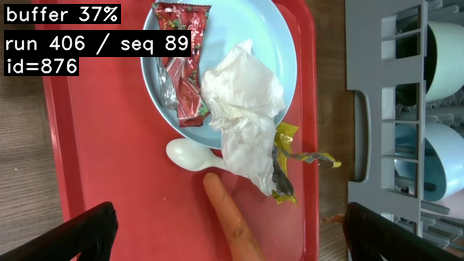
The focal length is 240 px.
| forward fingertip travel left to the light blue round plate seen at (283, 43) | 23.8 centimeters. |
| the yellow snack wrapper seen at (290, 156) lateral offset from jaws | Right: 6.8 centimeters. |
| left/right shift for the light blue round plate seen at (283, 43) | Right: 6.3 centimeters. |
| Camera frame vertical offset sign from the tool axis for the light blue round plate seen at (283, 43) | Up. |
